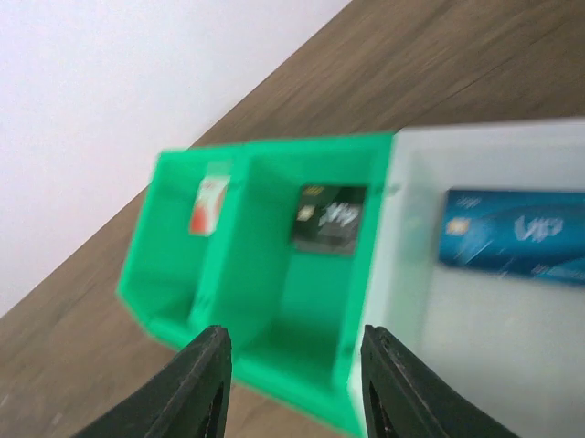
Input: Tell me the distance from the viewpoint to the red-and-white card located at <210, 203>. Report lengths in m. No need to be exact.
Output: 0.36 meters
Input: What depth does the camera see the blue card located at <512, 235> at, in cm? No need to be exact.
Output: 21 centimeters
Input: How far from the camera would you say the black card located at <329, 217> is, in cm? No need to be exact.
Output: 29 centimeters
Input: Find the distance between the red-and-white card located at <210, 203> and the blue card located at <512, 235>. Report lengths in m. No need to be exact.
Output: 0.26 meters
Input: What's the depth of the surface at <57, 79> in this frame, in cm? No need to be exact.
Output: 34 centimeters
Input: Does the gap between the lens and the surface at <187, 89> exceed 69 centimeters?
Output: no
